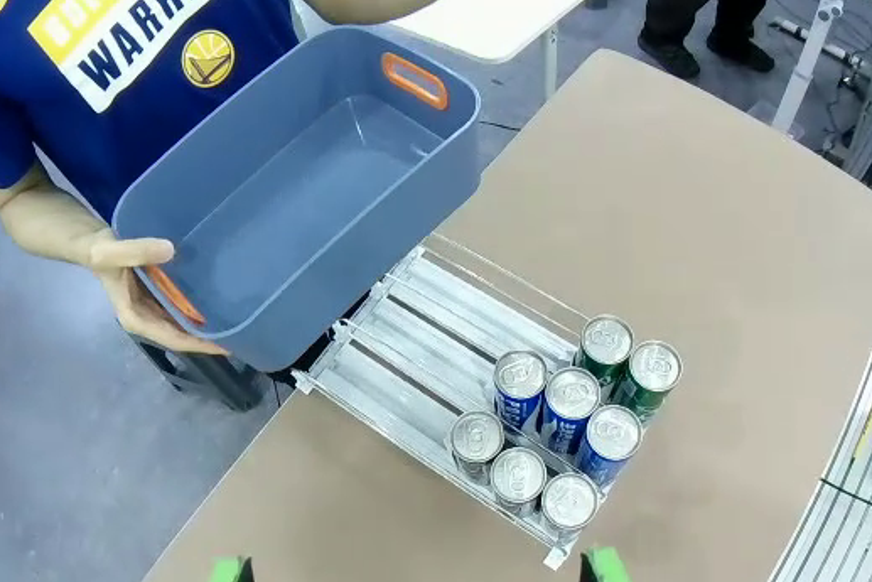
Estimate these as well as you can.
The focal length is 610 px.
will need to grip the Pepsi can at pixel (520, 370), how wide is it roughly 4.4 centimetres
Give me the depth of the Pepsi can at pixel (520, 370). roughly 56.7 centimetres
